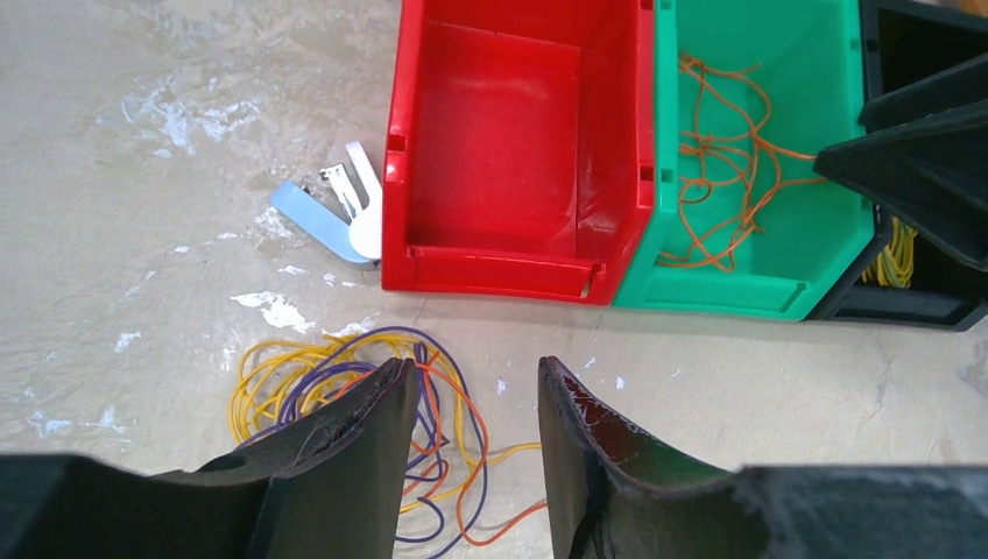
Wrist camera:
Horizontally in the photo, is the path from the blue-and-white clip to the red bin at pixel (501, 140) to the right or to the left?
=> right
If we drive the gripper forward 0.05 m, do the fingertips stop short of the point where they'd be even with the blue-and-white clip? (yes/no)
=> yes
